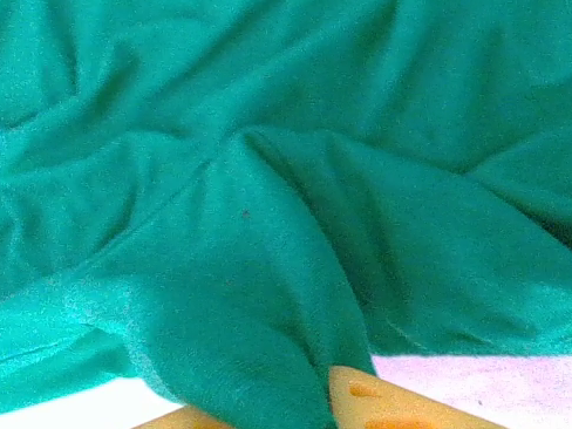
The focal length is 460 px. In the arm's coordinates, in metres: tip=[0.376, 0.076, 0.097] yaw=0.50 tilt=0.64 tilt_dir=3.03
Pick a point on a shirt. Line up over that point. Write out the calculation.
Shirt: at (288, 110)
Going straight down, the gripper lands at: (419, 303)
Offset right in the picture ≈ -0.052 m
Offset up in the picture ≈ 0.066 m
Picture right, in the arm's axes = (cos(yaw), sin(yaw)) = (cos(0.50), sin(0.50)) = (0.878, 0.479)
Picture up, in the arm's axes = (-sin(yaw), cos(yaw)) = (-0.479, 0.878)
Move = offset right · picture right + offset up · picture up = -0.052 · (0.878, 0.479) + 0.066 · (-0.479, 0.878) = (-0.077, 0.033) m
Goal = tip + move = (0.376, 0.076) + (-0.077, 0.033) = (0.299, 0.109) m
Length of the move = √((-0.077)² + 0.033²) = 0.084 m
Lined up to begin with (within 0.02 m)? 0.084 ≥ 0.02, so no
